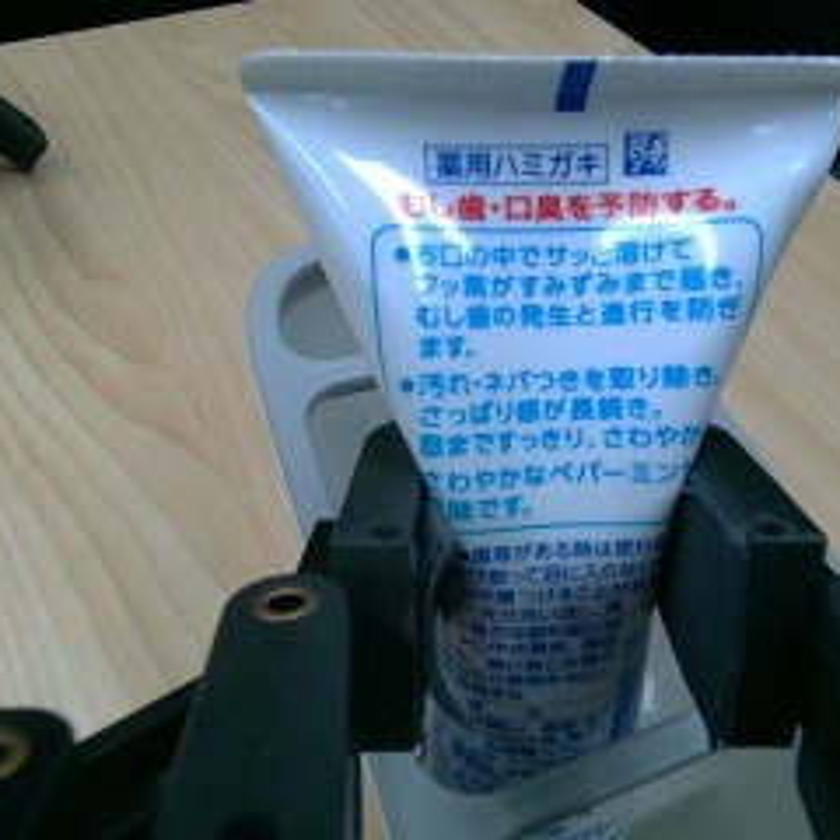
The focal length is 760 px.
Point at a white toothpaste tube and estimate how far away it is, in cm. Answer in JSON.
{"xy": [554, 201], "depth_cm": 7.7}
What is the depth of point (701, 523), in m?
0.082
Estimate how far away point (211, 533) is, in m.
0.241
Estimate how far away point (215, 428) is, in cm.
26.6
